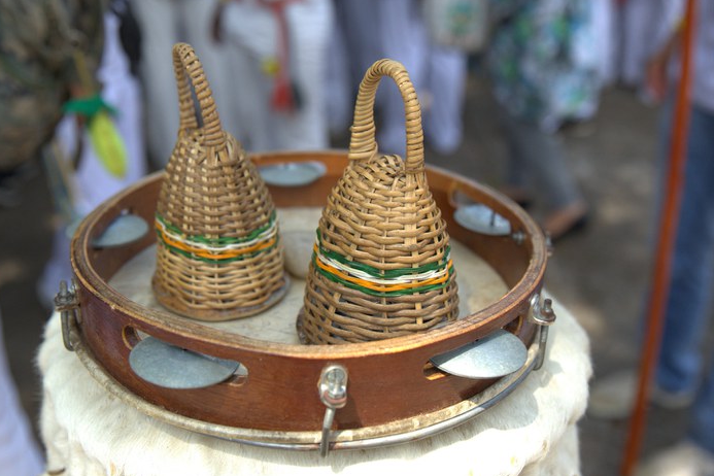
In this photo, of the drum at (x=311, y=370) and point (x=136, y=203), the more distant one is point (x=136, y=203).
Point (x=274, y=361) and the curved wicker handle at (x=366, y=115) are fifteen centimetres apart.
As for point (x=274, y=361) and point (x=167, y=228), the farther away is point (x=167, y=228).
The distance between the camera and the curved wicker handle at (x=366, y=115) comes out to sixty-two centimetres.
